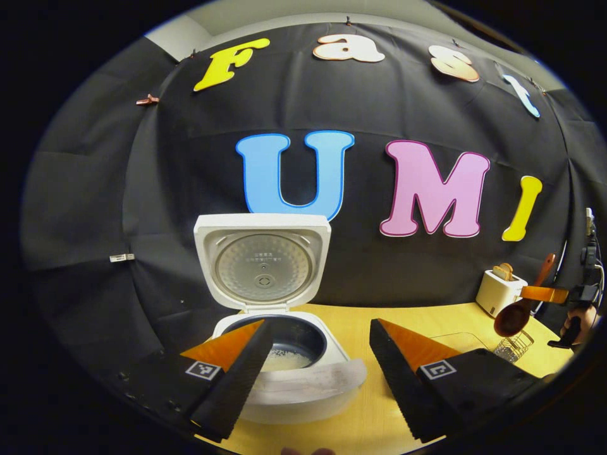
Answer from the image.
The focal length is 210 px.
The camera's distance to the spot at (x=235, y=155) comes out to 22 inches.
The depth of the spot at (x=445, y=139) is 17 inches.
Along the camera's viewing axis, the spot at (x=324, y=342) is 12 inches out.
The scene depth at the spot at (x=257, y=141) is 21 inches.
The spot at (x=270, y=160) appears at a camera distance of 21 inches.
